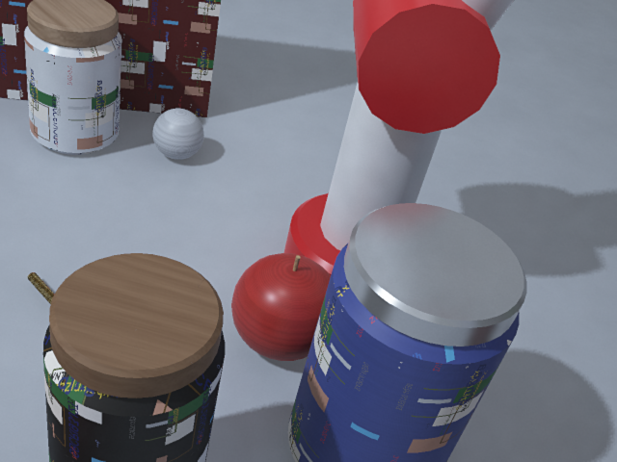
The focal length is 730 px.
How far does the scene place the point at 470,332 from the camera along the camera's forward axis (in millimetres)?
292

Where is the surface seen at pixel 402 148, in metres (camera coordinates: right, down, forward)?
(0.054, -0.047, 0.423)

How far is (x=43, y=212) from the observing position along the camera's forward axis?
0.504m

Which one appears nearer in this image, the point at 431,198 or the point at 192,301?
the point at 192,301

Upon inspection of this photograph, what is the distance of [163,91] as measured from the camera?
2.021ft

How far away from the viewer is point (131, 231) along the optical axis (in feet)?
1.662

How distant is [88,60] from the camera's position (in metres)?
0.509

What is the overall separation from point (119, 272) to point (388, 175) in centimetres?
20.1

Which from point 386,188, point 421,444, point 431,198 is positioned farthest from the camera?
point 431,198

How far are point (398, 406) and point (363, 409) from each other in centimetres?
1.7

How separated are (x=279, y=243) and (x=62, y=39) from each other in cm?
20.5

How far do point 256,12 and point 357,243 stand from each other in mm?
581

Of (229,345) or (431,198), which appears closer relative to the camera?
(229,345)

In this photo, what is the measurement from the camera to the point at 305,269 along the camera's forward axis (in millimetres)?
421

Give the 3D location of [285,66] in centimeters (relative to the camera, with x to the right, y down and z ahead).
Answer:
(-2.3, -16.6, 74.0)

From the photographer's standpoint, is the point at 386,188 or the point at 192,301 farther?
the point at 386,188

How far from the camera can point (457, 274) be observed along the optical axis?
0.311 m

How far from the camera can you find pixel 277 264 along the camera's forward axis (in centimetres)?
42.1

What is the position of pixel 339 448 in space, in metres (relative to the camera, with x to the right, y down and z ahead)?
(0.015, 0.103, 0.348)

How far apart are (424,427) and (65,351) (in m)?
0.161

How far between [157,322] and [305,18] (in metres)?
0.640

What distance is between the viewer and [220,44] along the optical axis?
75.1 centimetres

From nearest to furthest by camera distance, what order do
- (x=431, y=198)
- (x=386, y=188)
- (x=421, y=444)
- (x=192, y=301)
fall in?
1. (x=192, y=301)
2. (x=421, y=444)
3. (x=386, y=188)
4. (x=431, y=198)
